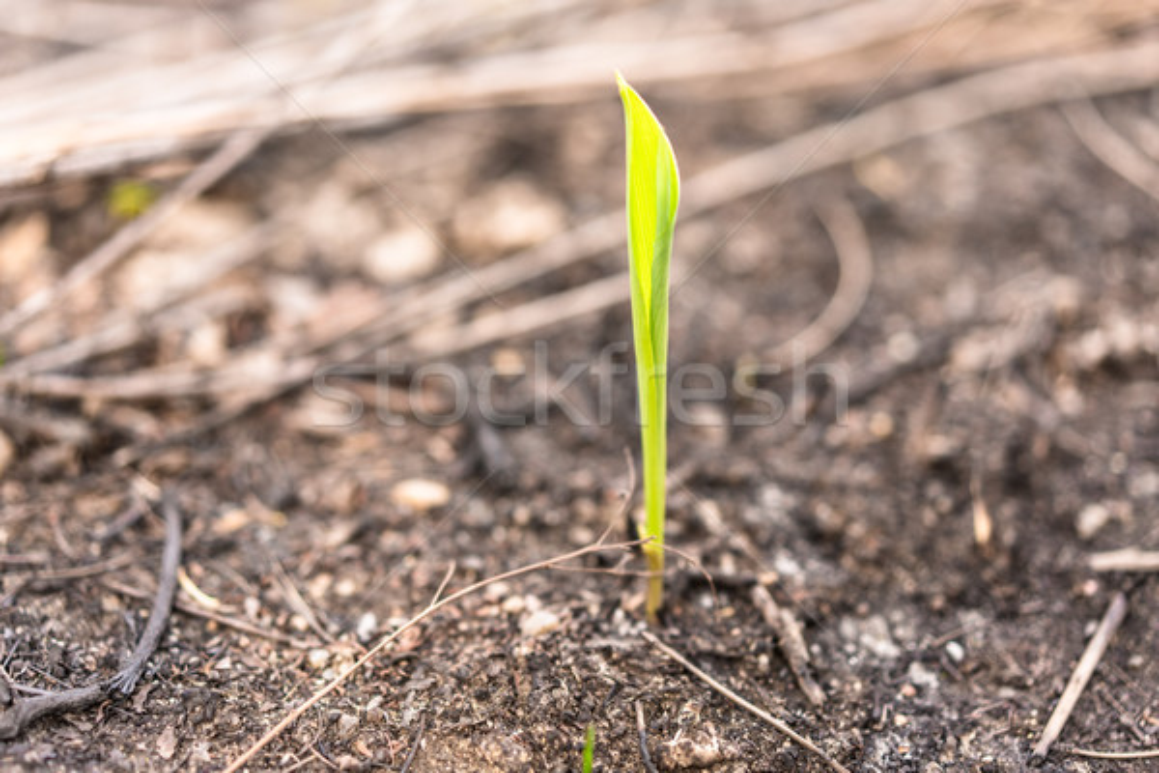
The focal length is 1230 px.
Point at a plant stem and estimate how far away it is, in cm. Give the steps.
Location: (653, 480)
Edge pixels: (653, 623), (661, 343)
Apparent size = √((661 - 653)² + (623 - 343)²) = 280 px
Actual size ≈ 4.9 cm
Distance = focal length · actual size / apparent size = 1230 · 4.9 / 280 = 21.5 cm
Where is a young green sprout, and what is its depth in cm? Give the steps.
Location: (651, 314)
Edge pixels: (617, 74), (655, 619)
Apparent size = √((655 - 617)² + (619 - 74)²) = 546 px
Actual size ≈ 8.7 cm
Distance = focal length · actual size / apparent size = 1230 · 8.7 / 546 = 19.6 cm
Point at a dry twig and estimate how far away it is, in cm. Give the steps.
Location: (1082, 673)
Edge pixels: (1038, 758), (1123, 594)
Apparent size = √((1123 - 1038)² + (758 - 594)²) = 185 px
Actual size ≈ 3.5 cm
Distance = focal length · actual size / apparent size = 1230 · 3.5 / 185 = 23.3 cm
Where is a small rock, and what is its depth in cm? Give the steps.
Location: (507, 219)
Edge pixels: (454, 232), (559, 205)
Apparent size = √((559 - 454)² + (232 - 205)²) = 108 px
Actual size ≈ 3.0 cm
Distance = focal length · actual size / apparent size = 1230 · 3.0 / 108 = 34.2 cm
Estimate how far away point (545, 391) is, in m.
0.296
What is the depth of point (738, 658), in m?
0.230
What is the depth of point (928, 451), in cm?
27.6
